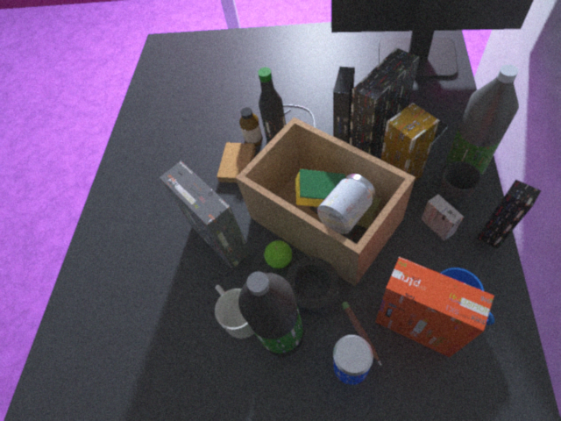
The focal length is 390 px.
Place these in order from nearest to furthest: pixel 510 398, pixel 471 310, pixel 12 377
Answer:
pixel 471 310 < pixel 510 398 < pixel 12 377

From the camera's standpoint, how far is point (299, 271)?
839mm

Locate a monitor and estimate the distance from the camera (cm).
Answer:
[425, 25], 105.5 cm

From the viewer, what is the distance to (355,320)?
798 mm

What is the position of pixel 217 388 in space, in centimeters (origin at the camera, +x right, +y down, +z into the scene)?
(-12.4, 35.0, 77.7)

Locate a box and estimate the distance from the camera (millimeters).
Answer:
(508, 213), 749 millimeters

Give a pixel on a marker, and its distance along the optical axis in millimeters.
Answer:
(358, 328), 790 millimeters

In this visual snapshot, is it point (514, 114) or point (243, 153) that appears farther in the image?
point (243, 153)

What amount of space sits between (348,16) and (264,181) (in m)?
0.555

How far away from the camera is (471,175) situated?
0.867 meters

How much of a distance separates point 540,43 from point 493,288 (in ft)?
2.152

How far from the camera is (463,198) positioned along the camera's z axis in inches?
33.79

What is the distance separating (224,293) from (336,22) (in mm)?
812

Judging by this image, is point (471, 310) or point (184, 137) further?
point (184, 137)

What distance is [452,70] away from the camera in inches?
44.24

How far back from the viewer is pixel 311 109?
3.696ft

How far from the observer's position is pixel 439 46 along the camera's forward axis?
3.870ft

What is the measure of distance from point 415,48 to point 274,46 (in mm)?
444

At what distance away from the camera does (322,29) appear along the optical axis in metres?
1.303

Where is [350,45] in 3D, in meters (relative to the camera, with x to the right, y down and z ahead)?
(0.220, -0.523, 1.247)
